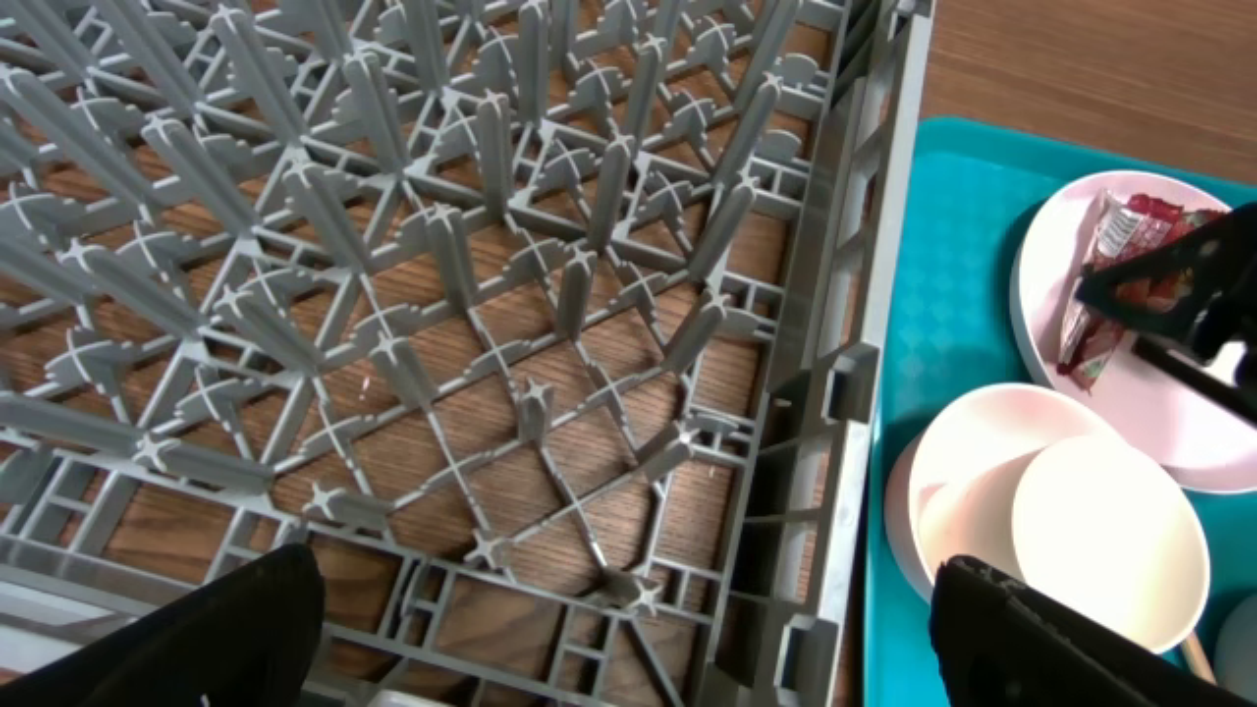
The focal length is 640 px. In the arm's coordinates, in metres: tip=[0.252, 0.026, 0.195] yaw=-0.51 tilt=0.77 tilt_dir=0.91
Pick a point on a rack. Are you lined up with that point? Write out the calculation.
Rack: pixel (493, 295)
Going straight down, the gripper lands at: (558, 564)
Gap right in the image ≈ -0.037 m
Gap up in the image ≈ 0.125 m
Image right, in the arm's axes = (cos(yaw), sin(yaw)) = (cos(-0.51), sin(-0.51)) = (0.873, -0.488)
Image up, in the arm's axes = (-sin(yaw), cos(yaw)) = (0.488, 0.873)
Move = gap right × image right + gap up × image up = -0.037 × (0.873, -0.488) + 0.125 × (0.488, 0.873) = (0.029, 0.127) m
New position = tip + move = (0.252, 0.026) + (0.029, 0.127) = (0.281, 0.153) m
Distance to move = √(0.029² + 0.127²) = 0.130 m
Lined up (within 0.02 m)? 0.130 ≥ 0.02, so no
